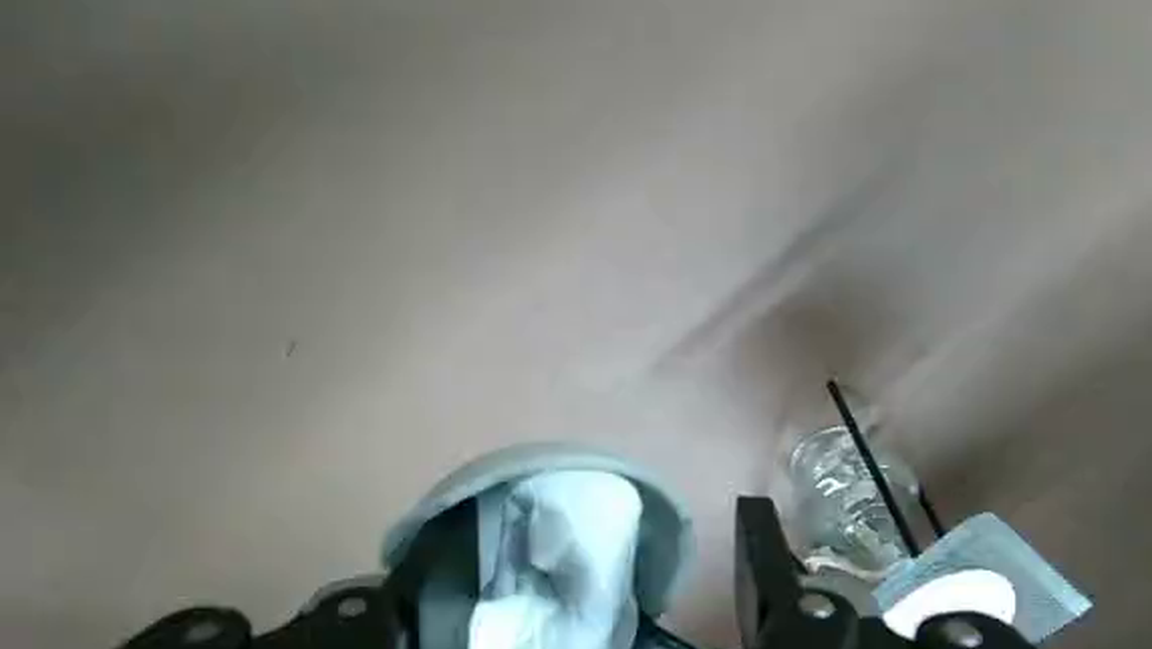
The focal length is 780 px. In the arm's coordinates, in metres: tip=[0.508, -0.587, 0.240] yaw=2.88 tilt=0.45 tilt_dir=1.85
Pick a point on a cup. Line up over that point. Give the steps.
Cup: at (659, 545)
Going straight down, the gripper lands at: (606, 536)
Gap right in the picture ≈ 0.013 m
Gap up in the picture ≈ -0.015 m
Picture right, in the arm's axes = (cos(yaw), sin(yaw)) = (cos(2.88), sin(2.88)) = (-0.966, 0.259)
Picture up, in the arm's axes = (-sin(yaw), cos(yaw)) = (-0.259, -0.966)
Move = gap right × picture right + gap up × picture up = 0.013 × (-0.966, 0.259) + (-0.015) × (-0.259, -0.966) = (-0.009, 0.018) m
Goal = tip + move = (0.508, -0.587) + (-0.009, 0.018) = (0.499, -0.569) m
Distance to move = √((-0.009)² + 0.018²) = 0.02012 m
Lined up before moving (within 0.02 m)? 0.02012 ≥ 0.02, so no
